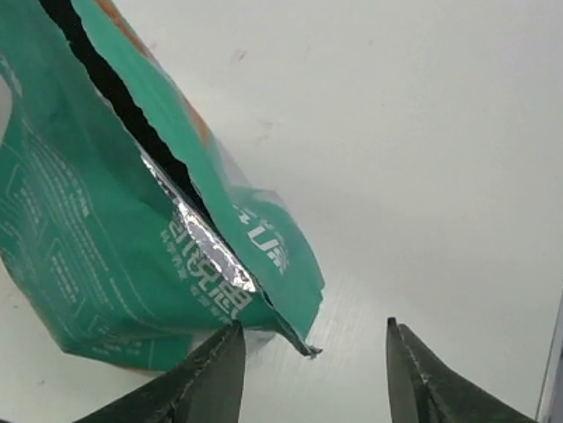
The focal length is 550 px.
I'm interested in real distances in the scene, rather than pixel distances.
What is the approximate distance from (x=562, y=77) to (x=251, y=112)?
36.3 cm

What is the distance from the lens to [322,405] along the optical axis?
47.9cm

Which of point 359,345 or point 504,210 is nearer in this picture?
point 359,345

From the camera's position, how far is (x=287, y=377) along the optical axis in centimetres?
48.2

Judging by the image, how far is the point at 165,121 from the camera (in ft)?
0.542

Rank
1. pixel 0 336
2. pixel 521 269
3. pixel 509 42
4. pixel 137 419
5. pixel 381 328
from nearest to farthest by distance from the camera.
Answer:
pixel 137 419, pixel 0 336, pixel 381 328, pixel 521 269, pixel 509 42

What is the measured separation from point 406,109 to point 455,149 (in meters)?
0.066

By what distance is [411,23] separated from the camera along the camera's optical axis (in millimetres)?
608

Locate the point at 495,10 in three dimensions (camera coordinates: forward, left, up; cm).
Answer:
(63.0, -24.6, 23.1)

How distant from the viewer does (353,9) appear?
1.976 ft

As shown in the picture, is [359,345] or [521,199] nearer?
[359,345]

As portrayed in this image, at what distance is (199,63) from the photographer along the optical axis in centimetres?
55.8

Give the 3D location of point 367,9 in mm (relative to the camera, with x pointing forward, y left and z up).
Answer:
(605, -94, 217)

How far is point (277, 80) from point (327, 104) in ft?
0.177

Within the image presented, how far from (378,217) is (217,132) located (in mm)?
175

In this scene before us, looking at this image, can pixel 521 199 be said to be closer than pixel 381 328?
No

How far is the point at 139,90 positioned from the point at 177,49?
1.367 feet

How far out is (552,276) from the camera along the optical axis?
0.547 m

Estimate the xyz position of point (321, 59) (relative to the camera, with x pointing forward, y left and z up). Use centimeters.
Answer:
(57.9, -4.2, 15.5)

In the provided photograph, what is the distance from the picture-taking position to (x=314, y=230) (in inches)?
20.67

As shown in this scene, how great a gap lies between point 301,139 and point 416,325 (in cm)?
21.3

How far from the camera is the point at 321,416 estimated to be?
0.475m

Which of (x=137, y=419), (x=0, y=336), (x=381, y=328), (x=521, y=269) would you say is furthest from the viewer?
(x=521, y=269)
